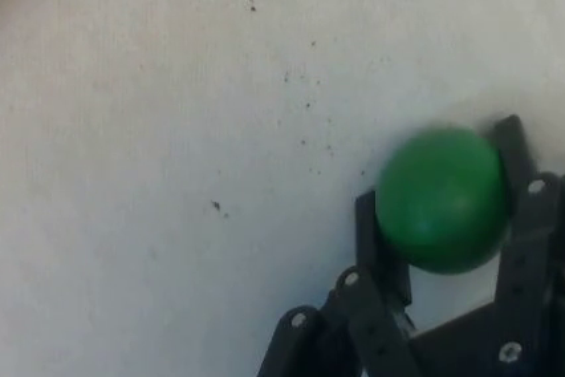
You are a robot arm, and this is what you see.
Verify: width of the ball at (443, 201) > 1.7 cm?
yep

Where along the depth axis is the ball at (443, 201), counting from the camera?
about 22.6 cm

